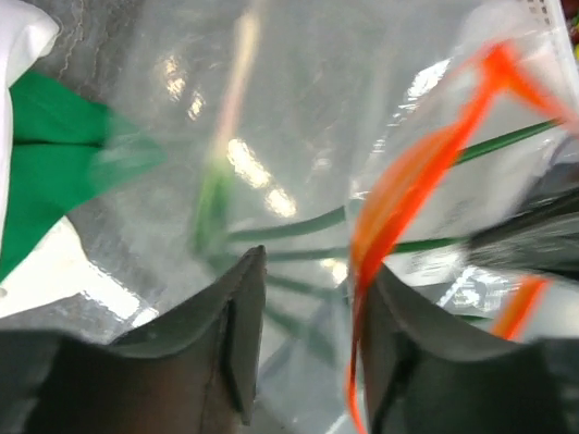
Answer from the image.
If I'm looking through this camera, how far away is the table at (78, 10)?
10.7 inches.

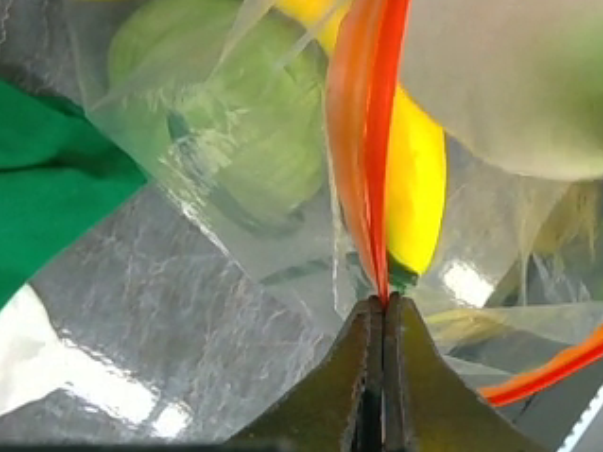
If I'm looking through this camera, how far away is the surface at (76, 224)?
13.3 inches.

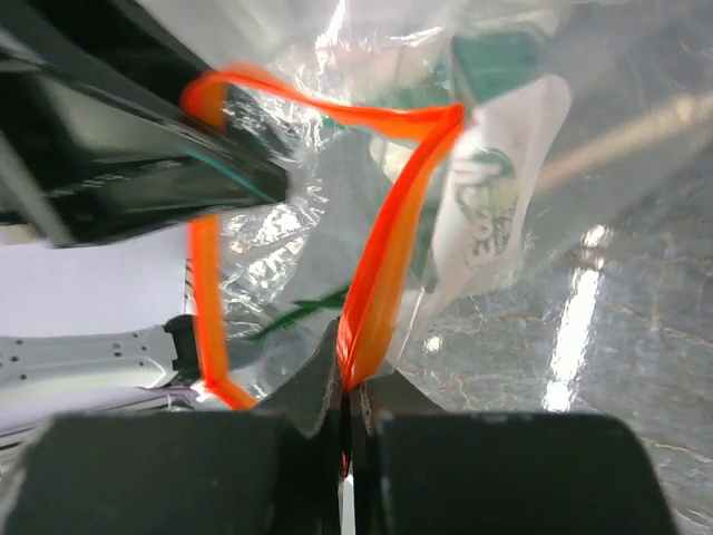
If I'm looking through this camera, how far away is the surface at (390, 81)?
15.4 inches.

